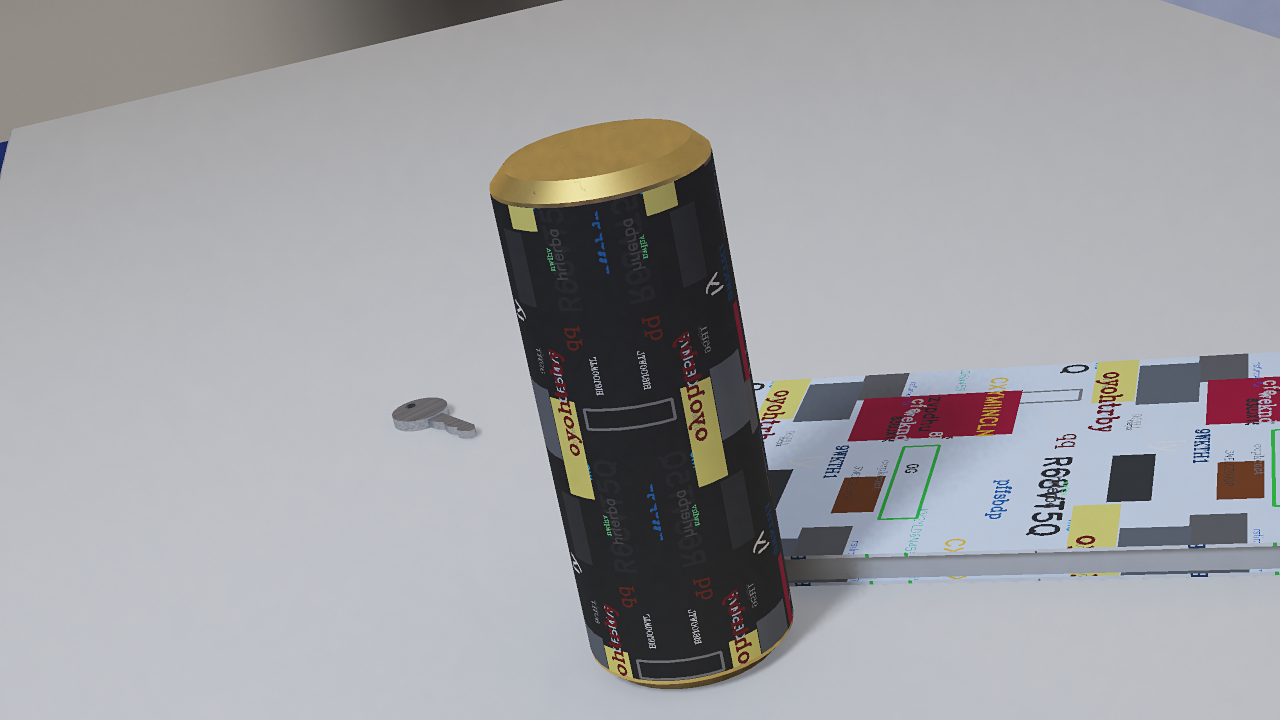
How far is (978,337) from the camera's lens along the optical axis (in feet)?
2.18

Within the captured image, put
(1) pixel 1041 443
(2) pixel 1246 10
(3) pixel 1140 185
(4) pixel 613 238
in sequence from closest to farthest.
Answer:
1. (4) pixel 613 238
2. (1) pixel 1041 443
3. (3) pixel 1140 185
4. (2) pixel 1246 10

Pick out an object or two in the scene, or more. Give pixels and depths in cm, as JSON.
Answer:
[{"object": "can", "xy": [646, 398], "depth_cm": 45.9}]

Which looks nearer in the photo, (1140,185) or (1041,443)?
(1041,443)

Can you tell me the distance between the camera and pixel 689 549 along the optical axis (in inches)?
18.66

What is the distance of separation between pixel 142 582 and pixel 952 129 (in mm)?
441

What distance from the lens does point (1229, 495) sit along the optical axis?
0.51 m

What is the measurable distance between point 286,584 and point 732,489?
0.17 m

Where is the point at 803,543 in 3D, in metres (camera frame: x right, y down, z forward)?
(0.044, 0.049, 0.532)

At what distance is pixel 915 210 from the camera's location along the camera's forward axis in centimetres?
79.6

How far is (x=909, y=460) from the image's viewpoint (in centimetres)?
56.7

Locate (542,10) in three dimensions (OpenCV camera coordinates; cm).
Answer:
(-6.4, -23.0, 130.7)

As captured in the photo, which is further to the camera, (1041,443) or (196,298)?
(196,298)

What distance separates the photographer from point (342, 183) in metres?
1.00

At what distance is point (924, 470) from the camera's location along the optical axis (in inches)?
22.01

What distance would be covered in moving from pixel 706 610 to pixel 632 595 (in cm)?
1.8

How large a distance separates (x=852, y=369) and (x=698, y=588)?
0.20m

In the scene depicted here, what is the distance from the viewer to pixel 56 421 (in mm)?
753
